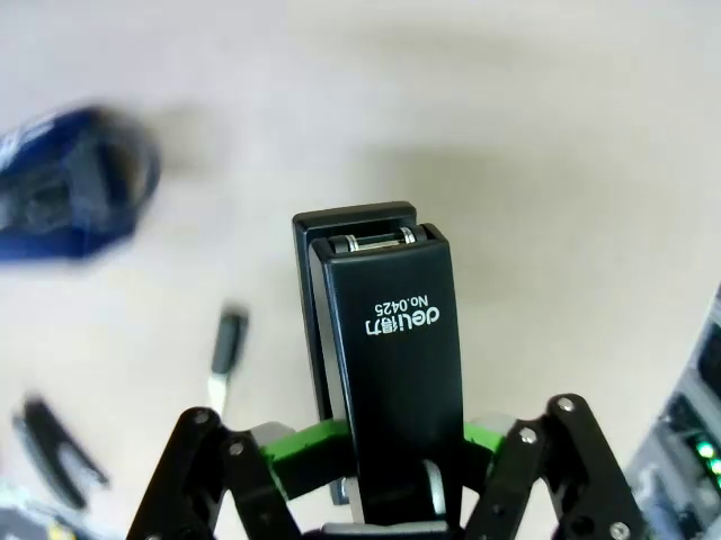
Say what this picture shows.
A robot gripper holds a black stapler above a pale surface with a few blurry objects on it.
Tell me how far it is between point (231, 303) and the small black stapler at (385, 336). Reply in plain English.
The actual distance between point (231, 303) and the small black stapler at (385, 336) is close to 14.2 cm.
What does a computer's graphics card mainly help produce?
Images on the screen
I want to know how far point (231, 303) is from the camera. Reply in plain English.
The picture puts point (231, 303) at a depth of 21.7 cm.
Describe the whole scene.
A black gripper with green parts holds a black Deli stapler over a pale surface. To the left are a blurry dark blue object, a thin item with a black end and a pale end, and a black forked item. At the right edge is some equipment with glowing green lights.
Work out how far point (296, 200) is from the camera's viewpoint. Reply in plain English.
Looking through the camera, point (296, 200) is about 19.2 cm away.
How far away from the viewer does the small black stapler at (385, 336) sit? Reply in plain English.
The z-distance from the camera to the small black stapler at (385, 336) is 9.8 cm.
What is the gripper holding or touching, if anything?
The gripper is holding a black stapler.
